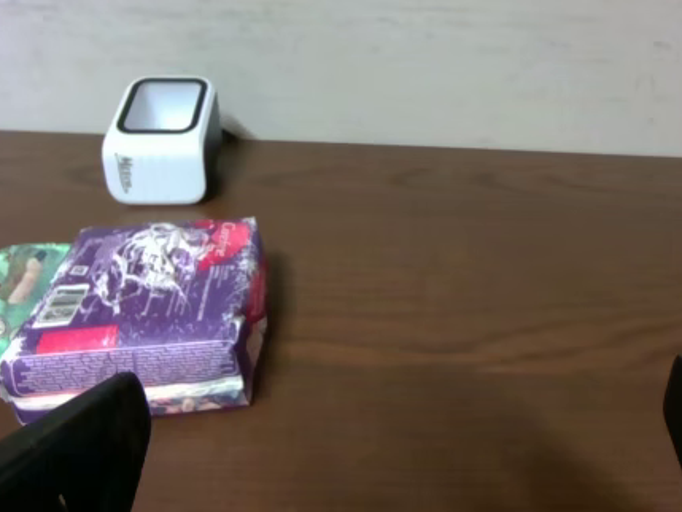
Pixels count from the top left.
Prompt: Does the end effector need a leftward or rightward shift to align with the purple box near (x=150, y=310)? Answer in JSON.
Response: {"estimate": "left"}

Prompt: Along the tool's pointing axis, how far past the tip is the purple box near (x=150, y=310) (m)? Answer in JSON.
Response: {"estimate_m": 0.153}

